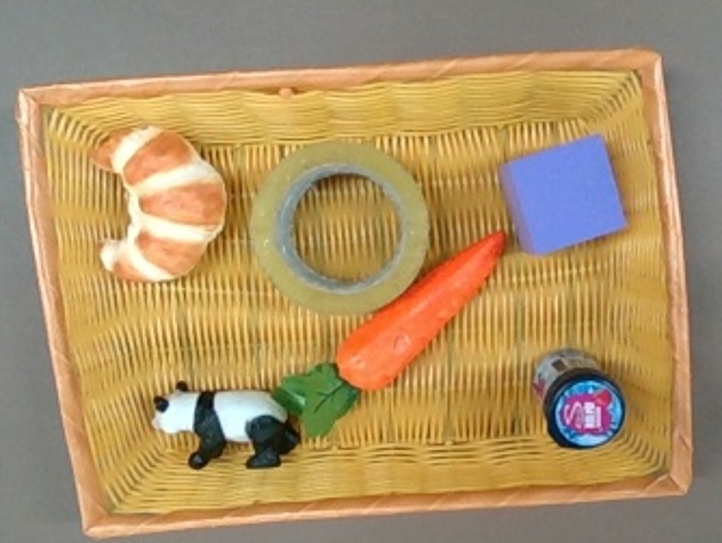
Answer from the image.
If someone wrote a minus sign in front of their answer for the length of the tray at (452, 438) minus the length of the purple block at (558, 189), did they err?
Yes.
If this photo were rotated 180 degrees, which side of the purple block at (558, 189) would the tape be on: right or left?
Right.
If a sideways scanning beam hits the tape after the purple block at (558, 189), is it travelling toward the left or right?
Left.
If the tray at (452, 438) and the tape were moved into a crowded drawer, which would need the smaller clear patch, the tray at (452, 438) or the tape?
The tape.
